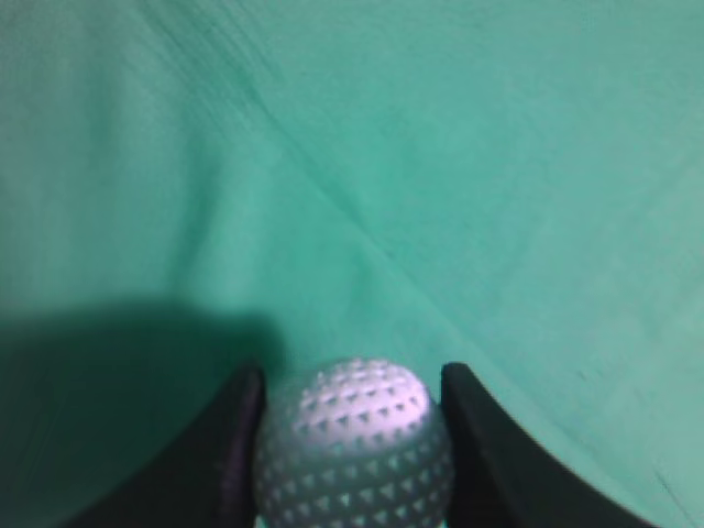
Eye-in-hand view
Relative to the camera, the ball at (354, 444) sits at a depth of 9.6cm.
The segment joining point (624, 212) and the ball at (354, 444) has a length of 14.4cm.
Seen from the camera, point (182, 208) lies at a depth of 19.8cm.
In camera coordinates, point (266, 462) has a depth of 9.8cm.
The distance between the lens and point (421, 86) is 20.1cm.
The distance between the camera and point (531, 386) comes out to 18.8cm.
The distance of point (128, 448) from point (421, 86) is about 16.6cm.
The distance from point (501, 218) to point (182, 208) is 11.6cm.
